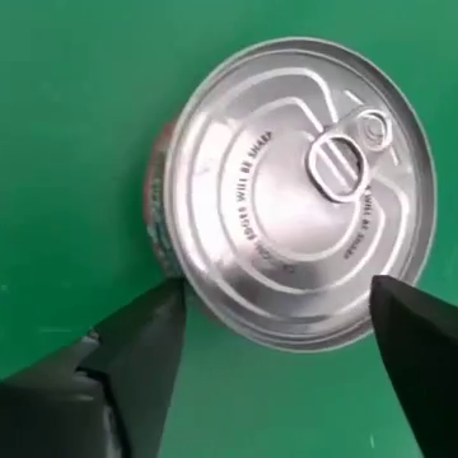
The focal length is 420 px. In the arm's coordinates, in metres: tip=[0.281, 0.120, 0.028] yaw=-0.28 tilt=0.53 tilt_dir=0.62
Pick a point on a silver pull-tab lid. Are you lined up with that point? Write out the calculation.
Silver pull-tab lid: at (291, 192)
Where the gripper would land: (273, 298)
Gap right in the image ≈ 0.004 m
Gap up in the image ≈ 0.028 m
Image right, in the arm's axes = (cos(yaw), sin(yaw)) = (cos(-0.28), sin(-0.28)) = (0.961, -0.276)
Image up, in the arm's axes = (-sin(yaw), cos(yaw)) = (0.276, 0.961)
Move = gap right × image right + gap up × image up = 0.004 × (0.961, -0.276) + 0.028 × (0.276, 0.961) = (0.012, 0.026) m
New position = tip + move = (0.281, 0.120) + (0.012, 0.026) = (0.293, 0.146) m
Length of the move = √(0.012² + 0.026²) = 0.029 m
Lined up (within 0.02 m)? 0.029 ≥ 0.02, so no
